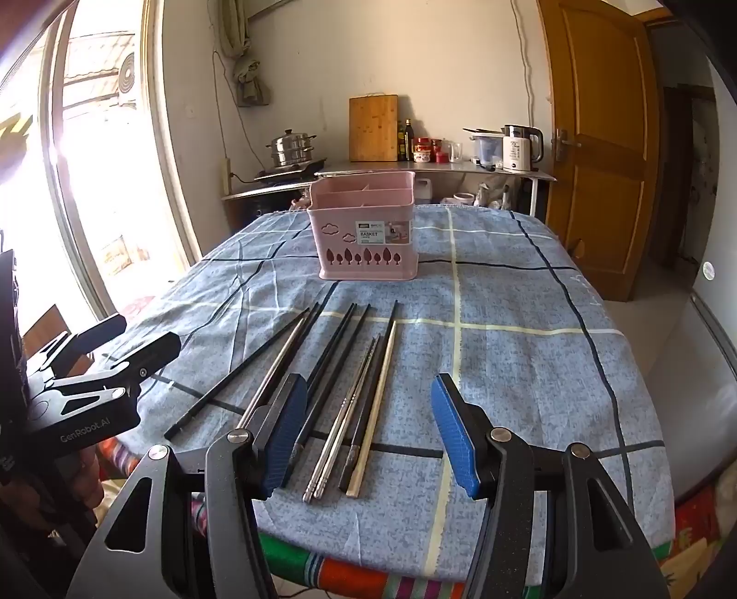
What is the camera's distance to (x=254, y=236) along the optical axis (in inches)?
25.42

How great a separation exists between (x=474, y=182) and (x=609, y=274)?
3.461 feet

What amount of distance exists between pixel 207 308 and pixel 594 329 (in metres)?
0.541

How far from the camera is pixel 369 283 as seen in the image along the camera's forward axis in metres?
0.397

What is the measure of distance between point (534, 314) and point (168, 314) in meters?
0.544

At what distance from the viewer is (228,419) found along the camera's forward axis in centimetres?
23.0

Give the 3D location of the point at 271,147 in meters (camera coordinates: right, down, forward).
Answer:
(-0.563, -0.964, 1.421)

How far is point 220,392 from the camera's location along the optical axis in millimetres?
258

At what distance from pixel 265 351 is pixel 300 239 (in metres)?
0.309

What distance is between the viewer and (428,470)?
17.9 centimetres

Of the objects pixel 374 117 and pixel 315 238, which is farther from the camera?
pixel 374 117

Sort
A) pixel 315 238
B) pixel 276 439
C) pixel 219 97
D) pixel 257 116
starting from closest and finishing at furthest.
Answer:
pixel 276 439 → pixel 315 238 → pixel 219 97 → pixel 257 116

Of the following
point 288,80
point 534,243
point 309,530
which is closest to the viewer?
point 309,530

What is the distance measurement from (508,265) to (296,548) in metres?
0.445

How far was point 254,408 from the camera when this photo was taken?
0.784ft

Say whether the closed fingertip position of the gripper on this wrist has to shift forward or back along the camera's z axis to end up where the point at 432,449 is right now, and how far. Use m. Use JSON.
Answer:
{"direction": "forward", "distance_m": 0.063}

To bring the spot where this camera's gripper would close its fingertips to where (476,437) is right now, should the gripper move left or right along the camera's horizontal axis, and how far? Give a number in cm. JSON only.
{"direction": "right", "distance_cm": 3.2}

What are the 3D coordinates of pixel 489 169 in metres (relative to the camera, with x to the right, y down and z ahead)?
(0.579, -0.657, 1.129)

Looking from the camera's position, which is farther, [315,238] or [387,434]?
[315,238]

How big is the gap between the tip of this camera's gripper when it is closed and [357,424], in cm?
10.9

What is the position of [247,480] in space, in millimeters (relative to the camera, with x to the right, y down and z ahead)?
(-32, 46, 62)

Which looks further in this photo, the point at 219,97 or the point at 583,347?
the point at 219,97

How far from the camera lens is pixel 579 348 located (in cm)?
24.5

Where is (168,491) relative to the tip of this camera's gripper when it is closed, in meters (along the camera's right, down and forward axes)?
(-0.053, 0.011, -0.080)

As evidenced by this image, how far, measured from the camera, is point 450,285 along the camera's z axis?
0.369 m

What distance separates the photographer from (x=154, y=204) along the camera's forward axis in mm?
1262

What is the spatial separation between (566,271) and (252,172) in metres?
1.936
